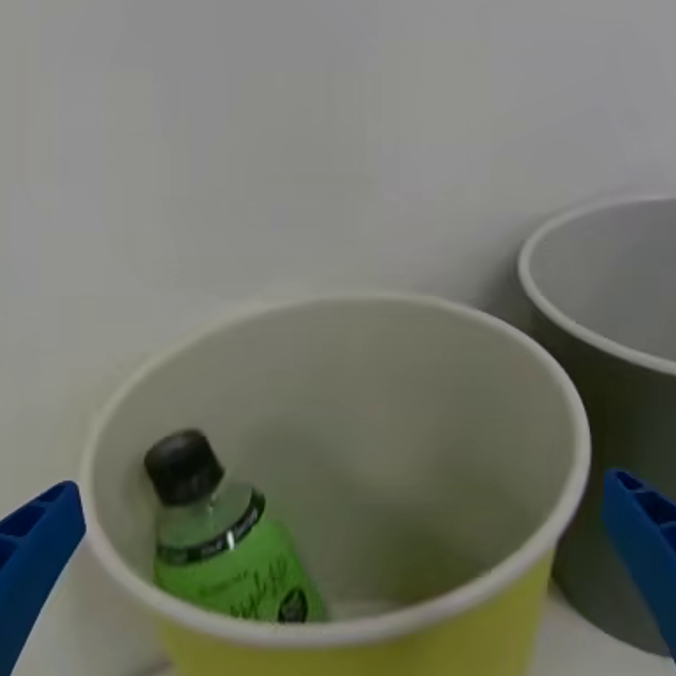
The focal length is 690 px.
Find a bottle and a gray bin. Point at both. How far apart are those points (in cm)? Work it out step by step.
Bottle: pixel (213, 539), depth ~ 30.3 cm
Gray bin: pixel (668, 337), depth ~ 48.0 cm
Offset in the image plane ~ 29.3 cm
Depth offset = 48.0 - 30.3 = 17.7 cm
Straight-line distance = sqrt(offset in the image plane**2 + depth offset**2) = sqrt(29.3**2 + 17.7**2) = 34.2 cm
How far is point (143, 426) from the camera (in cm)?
32.7
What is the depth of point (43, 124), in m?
0.294
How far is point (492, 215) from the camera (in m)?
0.423
